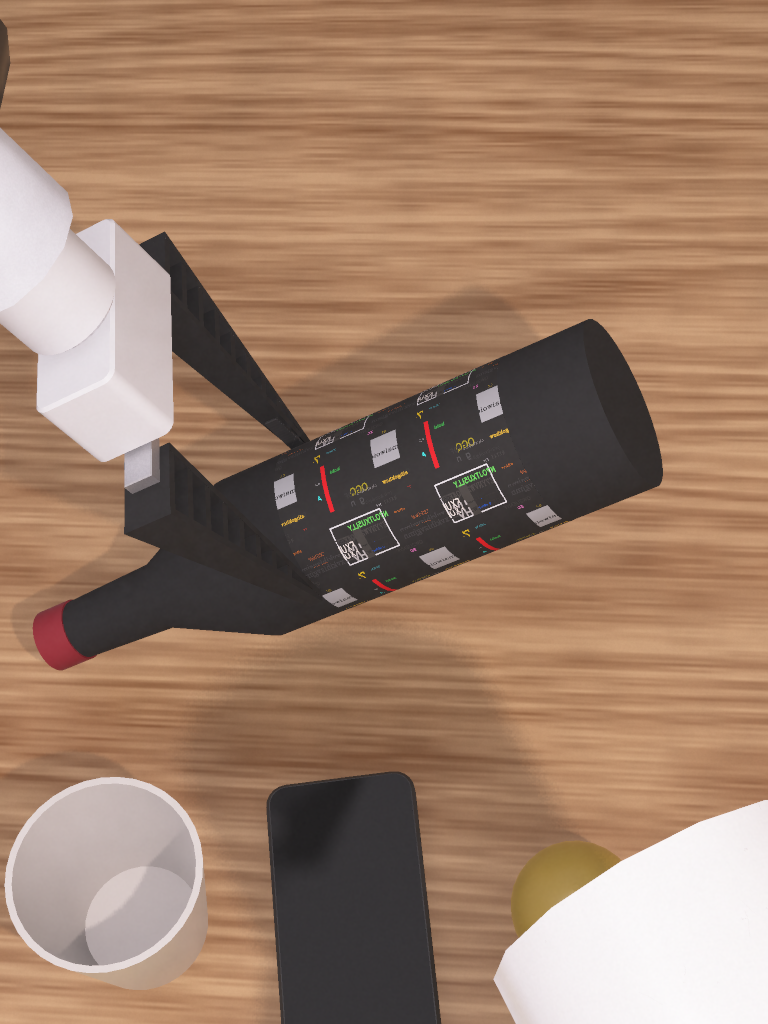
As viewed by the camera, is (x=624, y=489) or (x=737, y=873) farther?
(x=624, y=489)

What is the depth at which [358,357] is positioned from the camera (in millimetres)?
982

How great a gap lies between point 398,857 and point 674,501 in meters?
0.229

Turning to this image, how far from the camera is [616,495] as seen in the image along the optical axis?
0.764 m

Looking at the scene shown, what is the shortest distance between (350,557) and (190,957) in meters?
0.196

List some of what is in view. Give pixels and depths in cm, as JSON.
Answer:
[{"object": "bottle", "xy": [400, 496], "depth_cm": 77.2}]

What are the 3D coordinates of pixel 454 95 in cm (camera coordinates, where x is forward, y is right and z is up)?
(106.0, 4.1, 23.9)

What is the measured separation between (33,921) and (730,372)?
1.458 ft

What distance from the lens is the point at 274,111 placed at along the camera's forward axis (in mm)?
1067

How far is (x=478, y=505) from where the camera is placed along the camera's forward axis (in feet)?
2.510

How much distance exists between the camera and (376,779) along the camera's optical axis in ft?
2.821

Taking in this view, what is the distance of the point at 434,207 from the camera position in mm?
1023

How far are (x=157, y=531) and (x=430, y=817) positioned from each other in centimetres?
23.5

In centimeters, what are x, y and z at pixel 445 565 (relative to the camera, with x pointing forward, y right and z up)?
(79.5, 2.7, -2.3)

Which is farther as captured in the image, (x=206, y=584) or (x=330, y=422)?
(x=330, y=422)

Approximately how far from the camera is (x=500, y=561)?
916mm

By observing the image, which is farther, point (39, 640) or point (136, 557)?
point (136, 557)

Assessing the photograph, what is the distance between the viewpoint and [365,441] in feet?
2.578
